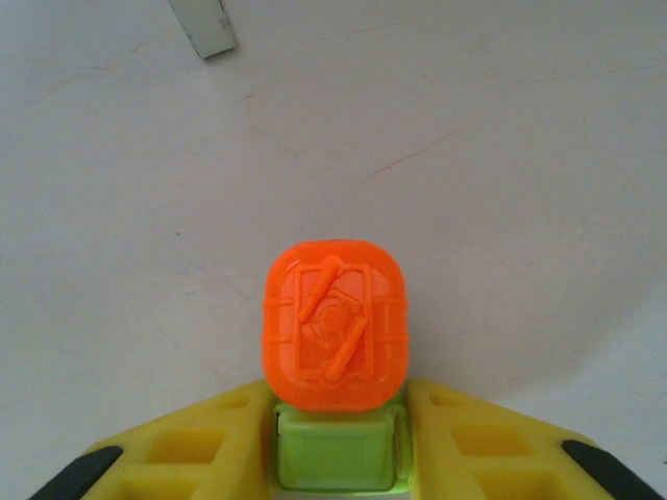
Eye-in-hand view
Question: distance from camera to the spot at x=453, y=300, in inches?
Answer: Roughly 4.0 inches

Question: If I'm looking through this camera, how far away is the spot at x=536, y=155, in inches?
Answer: Roughly 4.4 inches

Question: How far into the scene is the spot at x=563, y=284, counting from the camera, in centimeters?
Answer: Roughly 10.1 centimeters

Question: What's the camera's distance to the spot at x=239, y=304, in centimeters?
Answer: Roughly 10.5 centimeters

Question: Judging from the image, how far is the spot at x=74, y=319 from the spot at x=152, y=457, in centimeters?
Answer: Roughly 6.2 centimeters

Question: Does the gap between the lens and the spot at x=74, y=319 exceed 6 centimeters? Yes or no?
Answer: Yes

